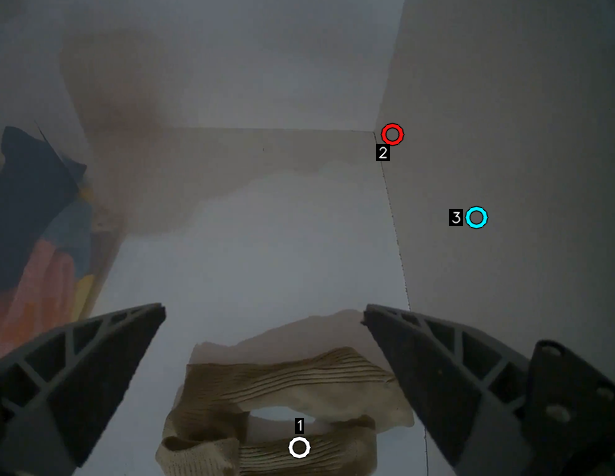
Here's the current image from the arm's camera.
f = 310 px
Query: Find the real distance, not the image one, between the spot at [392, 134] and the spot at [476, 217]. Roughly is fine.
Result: 21 centimetres.
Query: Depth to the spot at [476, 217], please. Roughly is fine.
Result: 20 centimetres.
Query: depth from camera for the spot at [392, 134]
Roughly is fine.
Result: 38 centimetres.
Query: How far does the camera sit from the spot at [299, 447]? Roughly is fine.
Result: 21 centimetres.
